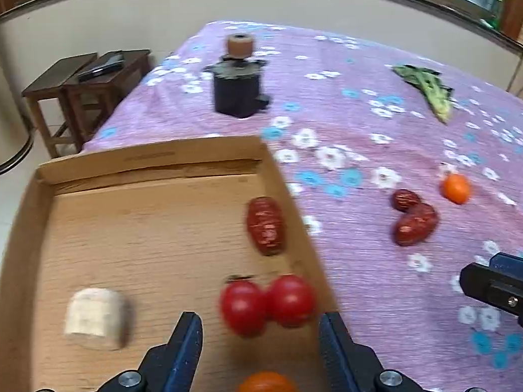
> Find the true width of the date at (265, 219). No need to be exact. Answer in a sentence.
It's about 3 centimeters across.
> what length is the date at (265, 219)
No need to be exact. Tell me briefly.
Around 4 centimeters, longest side.
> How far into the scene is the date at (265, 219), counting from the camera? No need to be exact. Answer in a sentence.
The depth is 22 centimeters.
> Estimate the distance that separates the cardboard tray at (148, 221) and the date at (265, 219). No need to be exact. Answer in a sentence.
The distance is about 9 centimeters.
